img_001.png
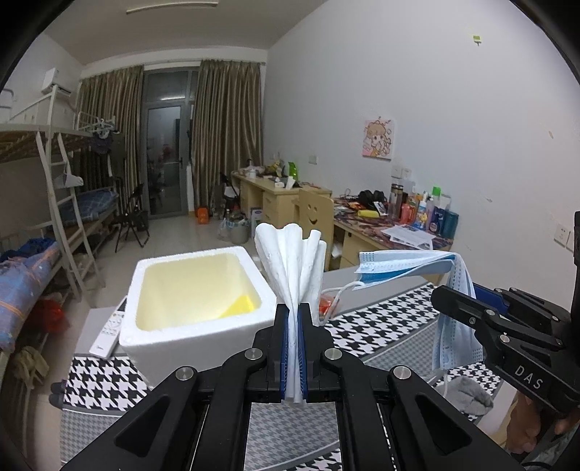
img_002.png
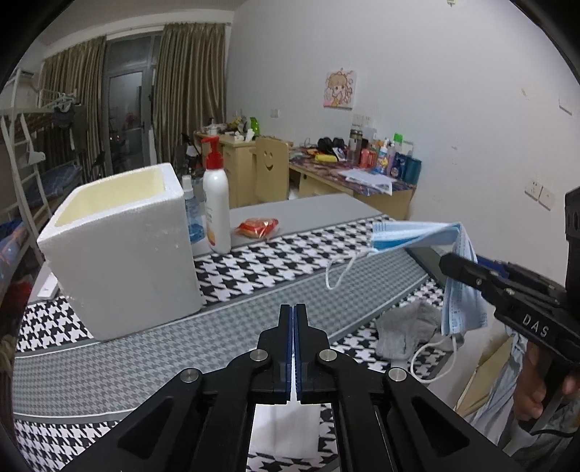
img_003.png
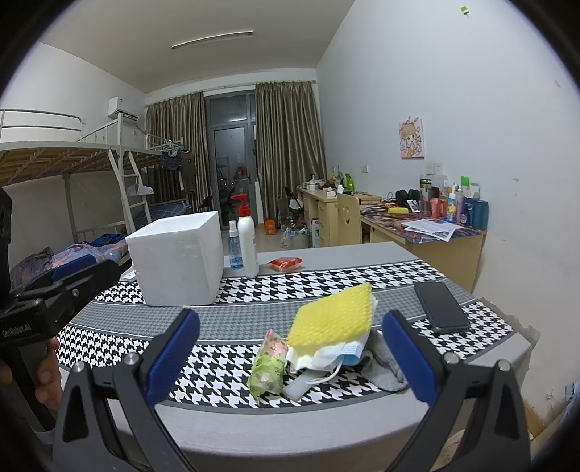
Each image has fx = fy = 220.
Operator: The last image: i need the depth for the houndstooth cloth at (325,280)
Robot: 50.3 cm, roughly.
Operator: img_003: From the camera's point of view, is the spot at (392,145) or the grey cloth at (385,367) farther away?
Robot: Farther: the spot at (392,145)
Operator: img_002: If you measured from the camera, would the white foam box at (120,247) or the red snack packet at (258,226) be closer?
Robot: The white foam box is nearer.
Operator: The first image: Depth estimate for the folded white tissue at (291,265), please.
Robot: 13.1 cm from the camera.
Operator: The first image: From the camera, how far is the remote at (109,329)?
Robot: Approximately 30.9 cm.
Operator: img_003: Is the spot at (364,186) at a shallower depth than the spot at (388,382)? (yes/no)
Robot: No
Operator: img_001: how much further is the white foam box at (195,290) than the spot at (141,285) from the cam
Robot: The white foam box at (195,290) is farther by 9.7 cm.
